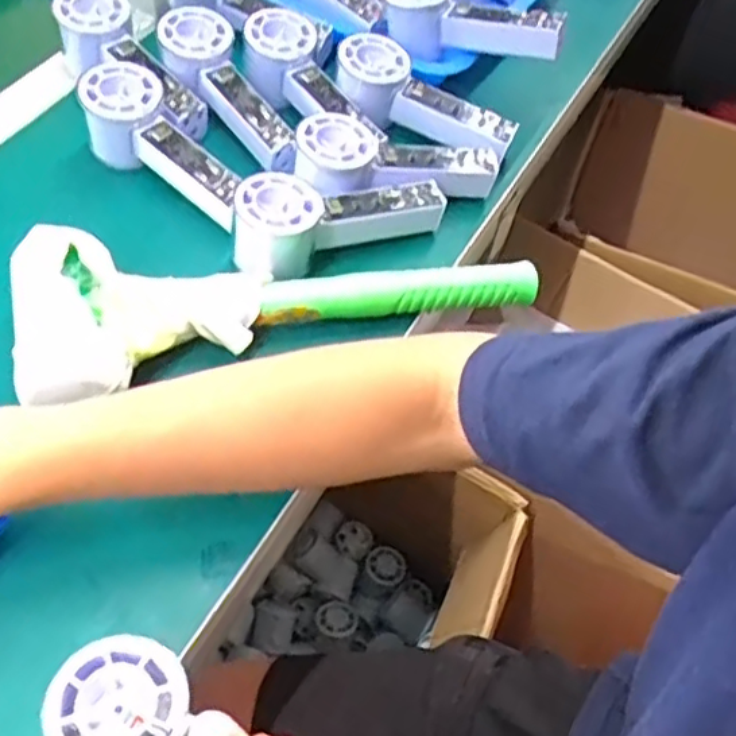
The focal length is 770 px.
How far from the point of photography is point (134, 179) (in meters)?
0.587

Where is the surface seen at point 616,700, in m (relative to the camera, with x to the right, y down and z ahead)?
(0.169, 0.226, 0.526)

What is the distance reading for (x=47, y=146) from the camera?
59.7 cm

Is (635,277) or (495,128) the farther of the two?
(635,277)

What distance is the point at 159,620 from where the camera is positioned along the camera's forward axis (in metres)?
0.416

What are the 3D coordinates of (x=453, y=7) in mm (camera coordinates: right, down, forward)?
(72, -303, 648)

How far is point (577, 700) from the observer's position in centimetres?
53.9

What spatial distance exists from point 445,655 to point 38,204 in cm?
48.1

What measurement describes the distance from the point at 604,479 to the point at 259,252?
0.289 m

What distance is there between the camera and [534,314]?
40.71 inches

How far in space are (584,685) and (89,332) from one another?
1.356 ft

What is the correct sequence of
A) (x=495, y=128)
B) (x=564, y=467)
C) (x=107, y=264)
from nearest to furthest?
1. (x=564, y=467)
2. (x=107, y=264)
3. (x=495, y=128)

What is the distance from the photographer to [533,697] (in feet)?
1.799

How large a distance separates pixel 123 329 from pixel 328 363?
0.142m

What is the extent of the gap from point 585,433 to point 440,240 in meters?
0.308

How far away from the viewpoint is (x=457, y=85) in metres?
0.769

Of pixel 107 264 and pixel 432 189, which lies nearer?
pixel 107 264

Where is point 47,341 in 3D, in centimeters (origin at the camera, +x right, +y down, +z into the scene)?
(-18.2, -1.5, 43.9)

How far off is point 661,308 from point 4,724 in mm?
905

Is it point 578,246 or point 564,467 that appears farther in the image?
point 578,246

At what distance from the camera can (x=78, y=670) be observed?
0.333m

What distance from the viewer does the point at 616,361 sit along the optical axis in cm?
30.7

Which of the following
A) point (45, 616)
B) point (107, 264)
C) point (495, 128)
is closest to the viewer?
point (45, 616)
